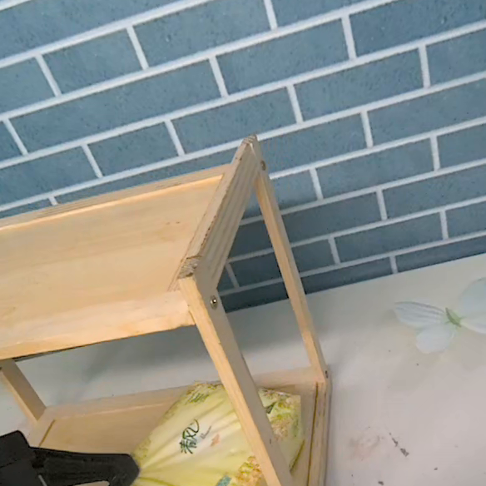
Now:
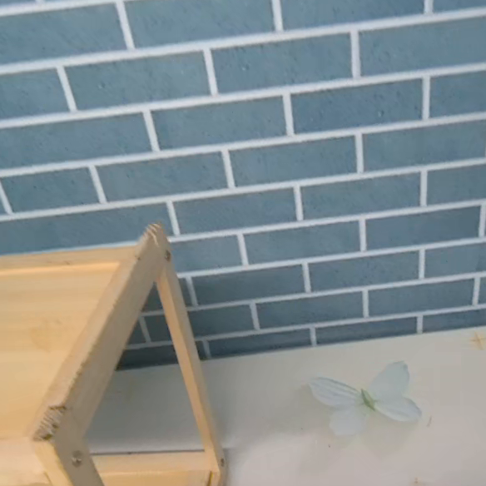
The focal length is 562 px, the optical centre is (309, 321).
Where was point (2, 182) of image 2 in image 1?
[91, 148]
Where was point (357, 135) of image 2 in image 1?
[421, 47]
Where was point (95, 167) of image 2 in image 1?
[171, 121]
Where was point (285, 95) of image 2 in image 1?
[343, 17]
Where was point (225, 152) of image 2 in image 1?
[290, 87]
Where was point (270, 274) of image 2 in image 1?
[345, 205]
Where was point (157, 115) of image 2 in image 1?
[223, 59]
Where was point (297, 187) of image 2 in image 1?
[364, 112]
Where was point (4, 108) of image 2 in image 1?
[84, 76]
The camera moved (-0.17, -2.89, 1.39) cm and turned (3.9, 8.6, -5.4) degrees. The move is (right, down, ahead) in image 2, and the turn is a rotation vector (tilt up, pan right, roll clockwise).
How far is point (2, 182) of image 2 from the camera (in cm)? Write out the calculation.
Same point in image 1: (91, 148)
Lens distortion: small, but non-square pixels can throw off triangulation
Depth ≈ 53.1 cm
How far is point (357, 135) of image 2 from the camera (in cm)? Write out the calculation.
Same point in image 1: (421, 47)
Lens distortion: small, but non-square pixels can throw off triangulation
Depth ≈ 52.7 cm
